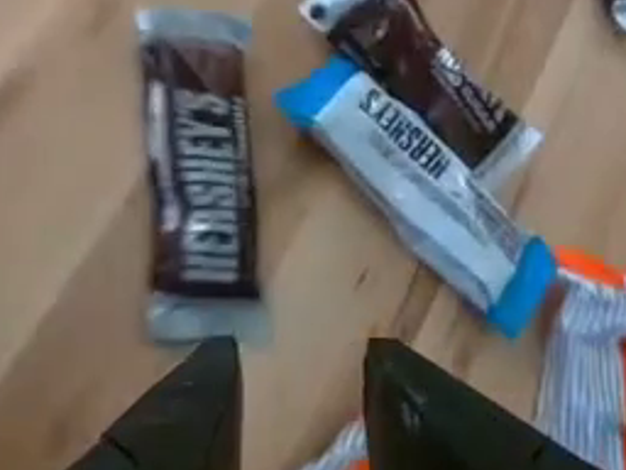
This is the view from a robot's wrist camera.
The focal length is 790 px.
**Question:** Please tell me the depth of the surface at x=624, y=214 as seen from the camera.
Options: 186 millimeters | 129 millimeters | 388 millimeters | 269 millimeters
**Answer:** 269 millimeters

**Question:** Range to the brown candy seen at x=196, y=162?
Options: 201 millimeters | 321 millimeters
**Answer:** 201 millimeters

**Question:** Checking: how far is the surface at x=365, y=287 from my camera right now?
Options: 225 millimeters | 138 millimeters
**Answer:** 225 millimeters

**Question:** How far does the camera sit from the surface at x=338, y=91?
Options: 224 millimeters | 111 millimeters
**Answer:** 224 millimeters

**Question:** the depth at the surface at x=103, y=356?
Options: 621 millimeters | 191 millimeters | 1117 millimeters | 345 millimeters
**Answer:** 191 millimeters

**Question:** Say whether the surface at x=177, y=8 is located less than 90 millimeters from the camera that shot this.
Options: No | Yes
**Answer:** No

